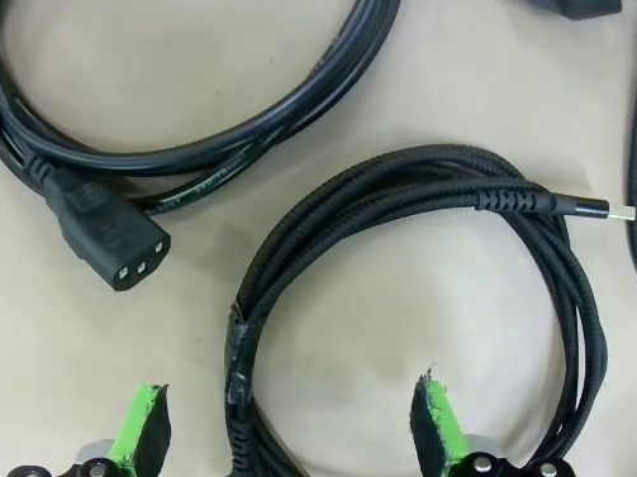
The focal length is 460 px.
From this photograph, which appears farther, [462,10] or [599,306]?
[599,306]

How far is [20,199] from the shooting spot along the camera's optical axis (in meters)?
0.15

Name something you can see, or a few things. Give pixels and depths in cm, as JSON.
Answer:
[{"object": "three-hole plug", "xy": [119, 248], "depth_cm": 12.5}]

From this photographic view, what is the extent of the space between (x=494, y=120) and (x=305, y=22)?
72 millimetres

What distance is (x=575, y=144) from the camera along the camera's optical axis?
0.495ft

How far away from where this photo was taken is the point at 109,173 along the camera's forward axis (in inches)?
5.30

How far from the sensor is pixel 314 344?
0.545 feet

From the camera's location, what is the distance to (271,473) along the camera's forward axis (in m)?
0.17

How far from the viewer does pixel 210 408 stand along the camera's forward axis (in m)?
0.17

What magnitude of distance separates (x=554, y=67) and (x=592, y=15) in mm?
28

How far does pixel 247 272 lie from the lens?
148mm

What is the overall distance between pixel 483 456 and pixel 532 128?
11.2 cm

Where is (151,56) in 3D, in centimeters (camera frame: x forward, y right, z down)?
(14.0, -5.6, -6.3)

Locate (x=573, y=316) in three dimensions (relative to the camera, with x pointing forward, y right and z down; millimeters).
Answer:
(158, 99, 29)

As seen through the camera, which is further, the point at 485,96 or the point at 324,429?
the point at 324,429

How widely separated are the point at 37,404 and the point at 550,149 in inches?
9.39

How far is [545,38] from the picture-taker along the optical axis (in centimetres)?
14.2
